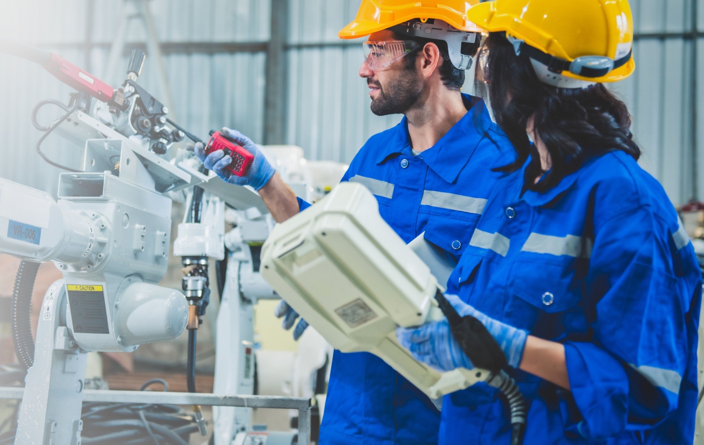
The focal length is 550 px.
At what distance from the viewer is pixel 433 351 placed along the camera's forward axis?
0.92 meters

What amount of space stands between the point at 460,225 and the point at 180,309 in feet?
2.71

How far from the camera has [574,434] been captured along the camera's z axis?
0.90 meters

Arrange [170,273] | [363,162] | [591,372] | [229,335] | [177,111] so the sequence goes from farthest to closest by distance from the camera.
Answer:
[177,111]
[170,273]
[229,335]
[363,162]
[591,372]

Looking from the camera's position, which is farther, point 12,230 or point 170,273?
point 170,273

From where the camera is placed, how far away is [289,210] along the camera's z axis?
5.74 feet

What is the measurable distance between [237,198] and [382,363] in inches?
36.0

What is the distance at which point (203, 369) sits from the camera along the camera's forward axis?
15.8 feet

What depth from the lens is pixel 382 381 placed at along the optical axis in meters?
1.47

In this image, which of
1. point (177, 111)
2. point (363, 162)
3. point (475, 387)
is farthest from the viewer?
point (177, 111)

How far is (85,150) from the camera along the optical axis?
156 centimetres

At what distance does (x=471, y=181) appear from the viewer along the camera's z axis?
1538mm

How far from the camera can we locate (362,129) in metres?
6.66

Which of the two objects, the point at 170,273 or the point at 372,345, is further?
the point at 170,273

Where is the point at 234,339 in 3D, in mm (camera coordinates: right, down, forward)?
(-569, 566, 2670)

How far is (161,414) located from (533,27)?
2.18 meters

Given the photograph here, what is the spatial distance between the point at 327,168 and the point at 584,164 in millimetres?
4282

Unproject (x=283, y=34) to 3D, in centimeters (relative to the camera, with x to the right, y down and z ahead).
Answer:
(-85, -233, 683)

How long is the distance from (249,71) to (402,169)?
575 cm

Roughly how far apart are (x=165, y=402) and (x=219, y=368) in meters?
0.94

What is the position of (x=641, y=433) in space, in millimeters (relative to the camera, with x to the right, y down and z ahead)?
(475, 345, 900)

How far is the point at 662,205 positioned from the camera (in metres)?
0.88
